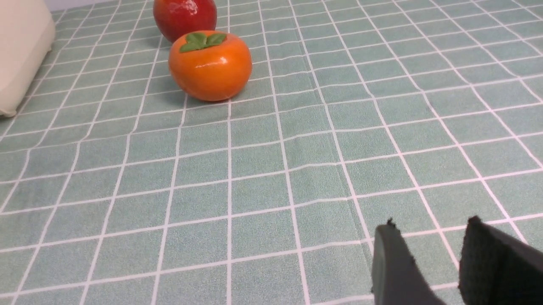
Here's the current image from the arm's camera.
is pixel (370, 172) further away than 20 cm from cam

Yes

is pixel (33, 290) further away than 20 cm from cam

Yes

is pixel (0, 152) further away than 70 cm from cam

No

